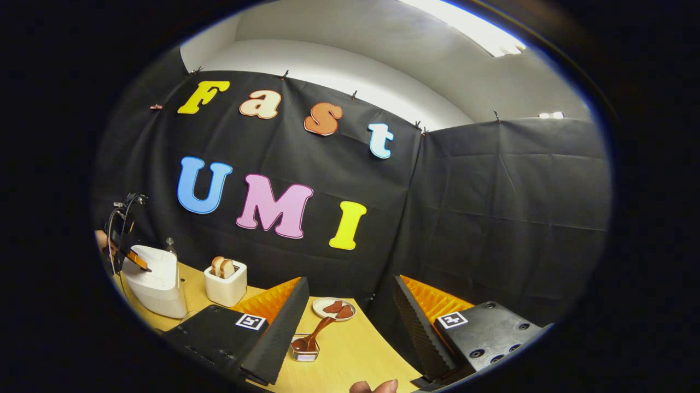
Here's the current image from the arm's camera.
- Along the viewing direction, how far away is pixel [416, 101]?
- roughly 167.5 centimetres
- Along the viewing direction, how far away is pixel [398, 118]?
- roughly 121.6 centimetres
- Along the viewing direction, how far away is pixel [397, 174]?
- roughly 115.2 centimetres
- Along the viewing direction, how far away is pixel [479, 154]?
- roughly 82.3 centimetres
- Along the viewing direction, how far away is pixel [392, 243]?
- roughly 111.5 centimetres
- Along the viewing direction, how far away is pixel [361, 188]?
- roughly 103.3 centimetres
